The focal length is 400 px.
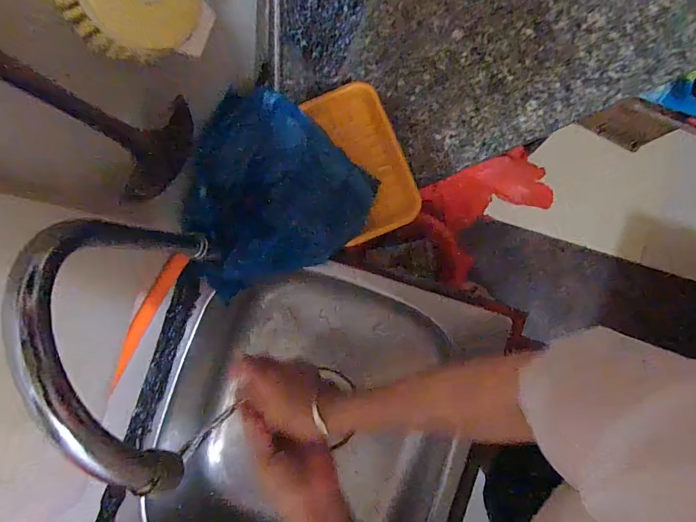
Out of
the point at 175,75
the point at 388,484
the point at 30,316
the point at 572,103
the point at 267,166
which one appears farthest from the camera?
the point at 388,484

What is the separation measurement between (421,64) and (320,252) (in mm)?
263

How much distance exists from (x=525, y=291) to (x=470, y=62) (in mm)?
896

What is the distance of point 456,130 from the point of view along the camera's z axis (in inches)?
18.60

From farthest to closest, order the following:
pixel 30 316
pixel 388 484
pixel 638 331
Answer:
pixel 638 331, pixel 388 484, pixel 30 316

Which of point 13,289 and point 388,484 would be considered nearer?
point 13,289

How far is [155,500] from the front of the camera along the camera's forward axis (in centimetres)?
48.4

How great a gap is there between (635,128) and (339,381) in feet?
3.700

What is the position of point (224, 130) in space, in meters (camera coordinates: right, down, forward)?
(-0.121, -0.128, 0.388)

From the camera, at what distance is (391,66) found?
0.487 meters

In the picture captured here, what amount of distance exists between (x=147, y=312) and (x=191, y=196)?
127mm

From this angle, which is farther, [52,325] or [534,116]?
[534,116]

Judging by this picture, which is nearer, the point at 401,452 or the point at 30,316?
the point at 30,316

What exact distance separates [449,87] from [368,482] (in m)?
0.524

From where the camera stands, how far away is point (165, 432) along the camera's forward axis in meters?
0.477

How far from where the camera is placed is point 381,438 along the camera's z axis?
55.7 centimetres

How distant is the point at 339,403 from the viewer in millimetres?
574

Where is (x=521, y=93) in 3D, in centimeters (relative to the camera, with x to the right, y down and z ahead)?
(20.5, -19.8, 46.7)

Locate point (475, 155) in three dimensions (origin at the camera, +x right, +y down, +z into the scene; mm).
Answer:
(150, -125, 468)

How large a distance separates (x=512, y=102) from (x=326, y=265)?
11.50 inches

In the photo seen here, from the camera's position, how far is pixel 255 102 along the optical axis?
399 mm

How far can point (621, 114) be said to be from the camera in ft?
3.696

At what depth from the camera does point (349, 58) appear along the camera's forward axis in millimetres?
485
